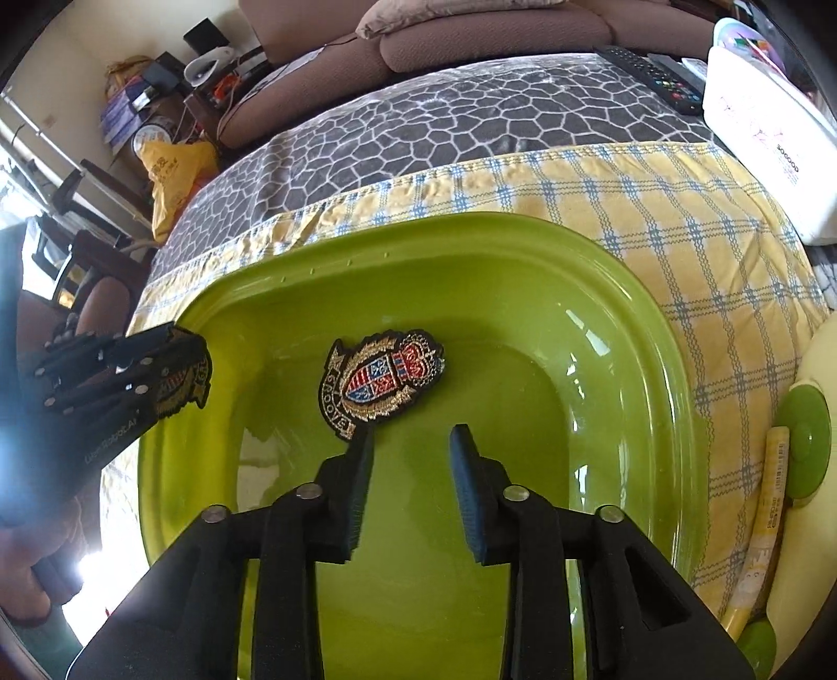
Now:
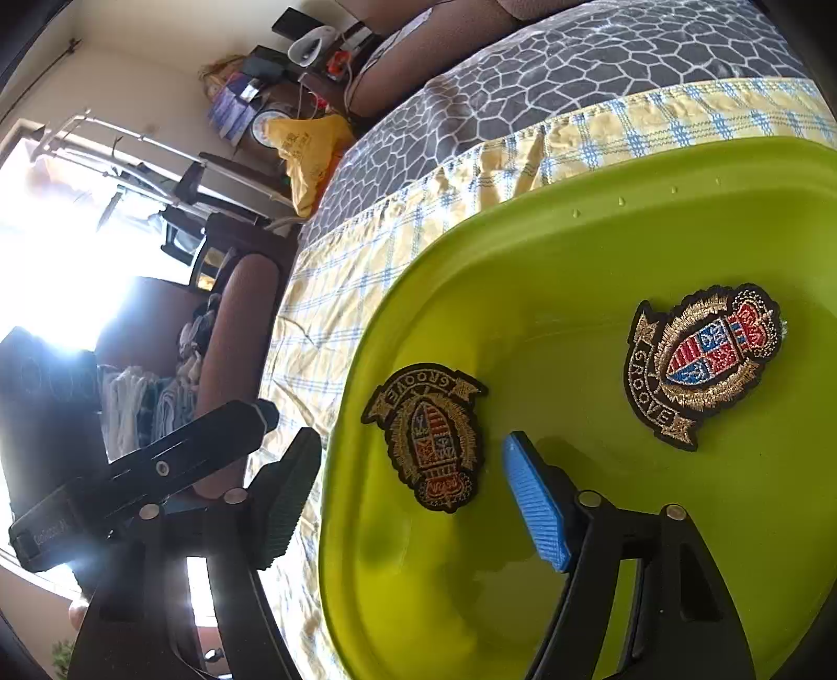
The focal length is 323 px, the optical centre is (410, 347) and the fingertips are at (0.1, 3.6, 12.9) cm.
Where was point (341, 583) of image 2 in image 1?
[155, 535]
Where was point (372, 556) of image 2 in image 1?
[173, 517]
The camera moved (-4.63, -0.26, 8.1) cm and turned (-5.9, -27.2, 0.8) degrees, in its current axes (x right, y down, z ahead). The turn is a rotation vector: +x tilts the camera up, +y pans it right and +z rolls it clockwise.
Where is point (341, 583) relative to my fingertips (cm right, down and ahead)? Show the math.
Match in image 1: (155, 535)
Lens distortion: too large to triangulate
Depth ≈ 11.8 cm
Right of the camera ≈ -3.2 cm
Down from the camera ≈ 10.9 cm
From the fingertips = (right, down, depth) - fingertips = (-3.2, 10.9, 11.8) - (0.1, 3.6, 12.9) = (-3.3, 7.3, -1.1) cm
If I closed now, would that point be between the fingertips? no
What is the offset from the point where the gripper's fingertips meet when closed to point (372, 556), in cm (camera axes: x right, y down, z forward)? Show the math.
Match in image 1: (173, 517)
Lens distortion: too large to triangulate
Depth ≈ 12.8 cm
Right of the camera ≈ -1.8 cm
Down from the camera ≈ 9.8 cm
From the fingertips = (right, down, depth) - fingertips = (-1.8, 9.8, 12.8) - (0.1, 3.6, 12.9) = (-1.9, 6.2, -0.1) cm
If I closed now, would that point be between the fingertips? no
